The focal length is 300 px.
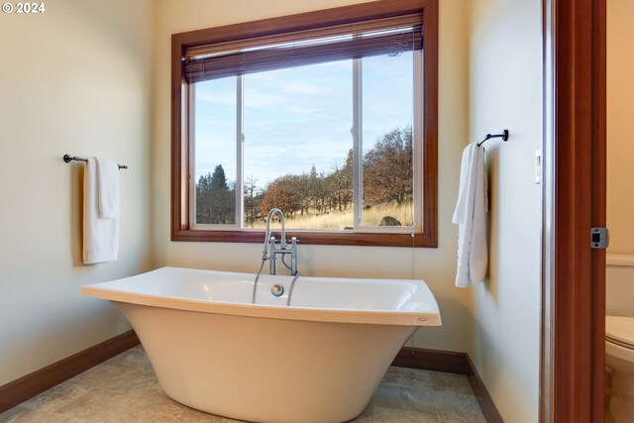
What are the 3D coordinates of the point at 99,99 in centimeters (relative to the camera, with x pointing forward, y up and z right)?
(206, 77, -150)

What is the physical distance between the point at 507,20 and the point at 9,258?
2.71 m

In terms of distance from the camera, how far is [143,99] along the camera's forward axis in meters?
2.43

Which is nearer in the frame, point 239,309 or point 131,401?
point 239,309

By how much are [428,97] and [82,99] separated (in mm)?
2265

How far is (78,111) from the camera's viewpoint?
1923 millimetres

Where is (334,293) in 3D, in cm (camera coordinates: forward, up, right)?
(188, -52, 11)

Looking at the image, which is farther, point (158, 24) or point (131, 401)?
point (158, 24)

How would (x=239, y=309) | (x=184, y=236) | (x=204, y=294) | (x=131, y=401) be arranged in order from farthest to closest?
(x=184, y=236) > (x=204, y=294) > (x=131, y=401) > (x=239, y=309)

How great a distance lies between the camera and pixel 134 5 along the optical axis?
7.69 feet

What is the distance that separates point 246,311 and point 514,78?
4.86ft

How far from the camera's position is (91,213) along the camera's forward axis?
1915 mm

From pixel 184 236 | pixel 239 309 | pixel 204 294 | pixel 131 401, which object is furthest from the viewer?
pixel 184 236

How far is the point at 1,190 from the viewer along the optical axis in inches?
61.4

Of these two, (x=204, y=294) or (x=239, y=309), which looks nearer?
(x=239, y=309)

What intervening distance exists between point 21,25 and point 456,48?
2545 millimetres

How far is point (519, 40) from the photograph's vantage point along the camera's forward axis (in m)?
1.18

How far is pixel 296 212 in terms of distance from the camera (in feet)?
7.70

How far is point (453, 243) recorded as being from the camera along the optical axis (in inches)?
77.0

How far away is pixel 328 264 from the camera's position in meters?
2.14

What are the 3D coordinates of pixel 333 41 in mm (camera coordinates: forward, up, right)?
(2197, 1252, 120)

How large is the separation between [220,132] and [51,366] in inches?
75.5

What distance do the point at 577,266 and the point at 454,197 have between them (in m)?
1.10
